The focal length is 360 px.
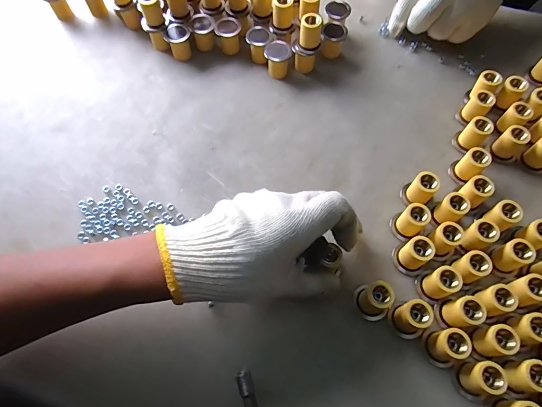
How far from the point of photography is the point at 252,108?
1.337ft

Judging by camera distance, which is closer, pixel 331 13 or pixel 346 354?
pixel 346 354

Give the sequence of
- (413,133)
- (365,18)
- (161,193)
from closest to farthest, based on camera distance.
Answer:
(161,193)
(413,133)
(365,18)

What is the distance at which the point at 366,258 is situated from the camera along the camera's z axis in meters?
0.34

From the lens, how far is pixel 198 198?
0.36m

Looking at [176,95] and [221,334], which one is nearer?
[221,334]

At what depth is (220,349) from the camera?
0.29m

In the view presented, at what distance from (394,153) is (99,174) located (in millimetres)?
307

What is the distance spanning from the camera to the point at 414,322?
28.3 cm

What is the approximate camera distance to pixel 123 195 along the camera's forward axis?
356mm

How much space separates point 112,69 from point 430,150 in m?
0.38

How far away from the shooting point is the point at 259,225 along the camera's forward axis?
0.25 m

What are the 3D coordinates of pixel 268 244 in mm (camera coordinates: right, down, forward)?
(-2, 28, 248)

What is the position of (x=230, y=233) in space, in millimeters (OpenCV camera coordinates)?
(-28, 21, 253)

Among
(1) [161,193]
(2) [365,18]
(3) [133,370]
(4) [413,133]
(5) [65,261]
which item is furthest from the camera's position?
(2) [365,18]

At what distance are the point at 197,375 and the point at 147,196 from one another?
0.17m

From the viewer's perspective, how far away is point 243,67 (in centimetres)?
44.3

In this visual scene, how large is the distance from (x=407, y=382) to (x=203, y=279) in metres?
0.19

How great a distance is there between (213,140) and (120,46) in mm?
196

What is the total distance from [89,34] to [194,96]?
0.18 meters

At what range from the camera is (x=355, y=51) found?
1.466 feet

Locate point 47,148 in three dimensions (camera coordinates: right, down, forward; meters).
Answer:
(-0.235, -0.057, 0.382)
